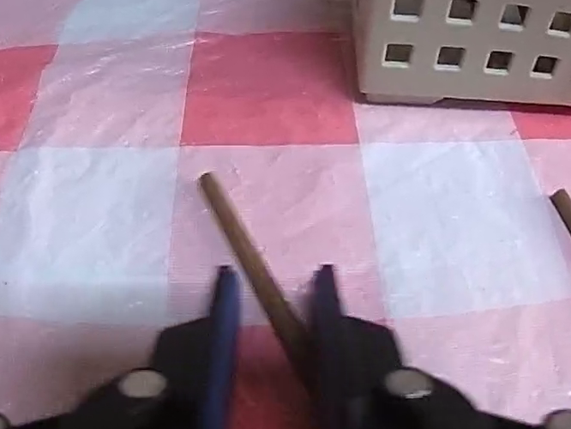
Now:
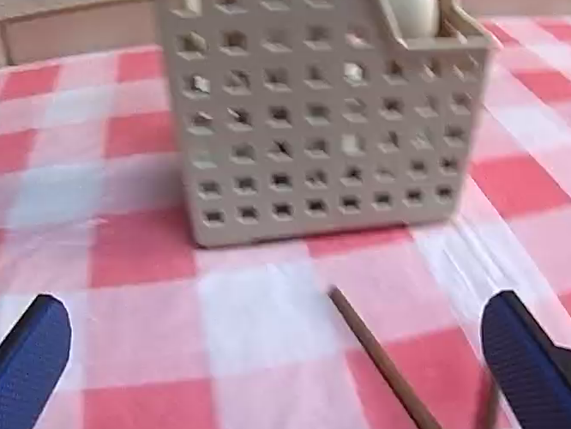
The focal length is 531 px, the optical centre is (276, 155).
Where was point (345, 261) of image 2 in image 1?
[564, 152]
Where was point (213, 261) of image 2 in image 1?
[380, 122]
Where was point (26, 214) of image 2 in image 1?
[87, 26]
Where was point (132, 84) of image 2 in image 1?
out of view
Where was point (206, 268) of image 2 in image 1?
[370, 131]
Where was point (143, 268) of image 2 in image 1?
[271, 119]
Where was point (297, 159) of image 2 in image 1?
out of view
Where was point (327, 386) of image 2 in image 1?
[555, 351]
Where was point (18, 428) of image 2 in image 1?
on the gripper
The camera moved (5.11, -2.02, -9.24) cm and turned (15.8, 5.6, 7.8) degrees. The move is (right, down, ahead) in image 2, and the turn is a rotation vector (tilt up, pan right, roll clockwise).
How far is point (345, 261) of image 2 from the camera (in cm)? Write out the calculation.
In image 1: (564, 152)
Lens distortion: too large to triangulate
Estimated depth ≈ 26.1 cm
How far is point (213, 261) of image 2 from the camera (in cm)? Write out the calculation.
In image 1: (380, 122)
Lens distortion: small
Corrected for the turn = (380, 122) rotated by (-15.8, -5.6, -7.8) degrees = (333, 259)
Shift in x = 333 − 213 = 120 px
Pixels from centre = 333 − 276 = 57 px
Depth = (focal length × move right − pixels from centre × move ahead) / shift = (531 × 5.11 − 57 × (-9.24)) / 120 = (2713.41 − (-526.68)) / 120 = 3240.09 / 120 = 27.0 cm
